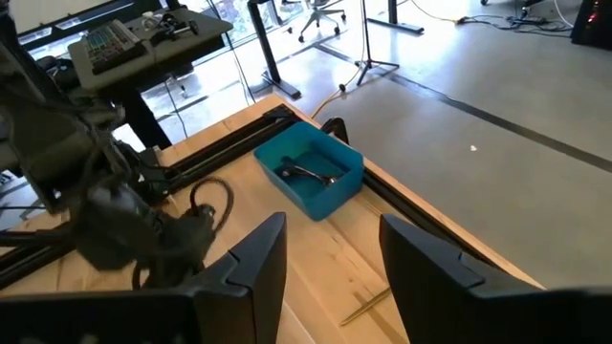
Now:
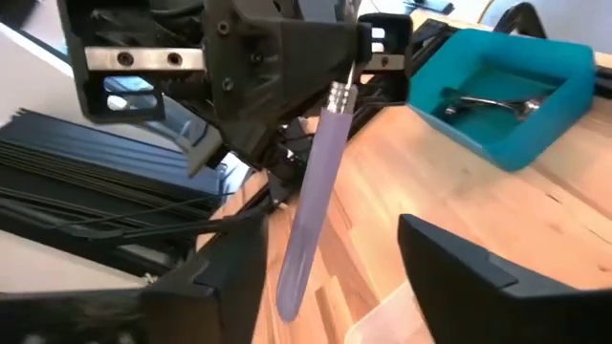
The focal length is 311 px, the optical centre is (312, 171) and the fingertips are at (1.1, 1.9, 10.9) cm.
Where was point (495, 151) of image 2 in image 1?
[308, 204]
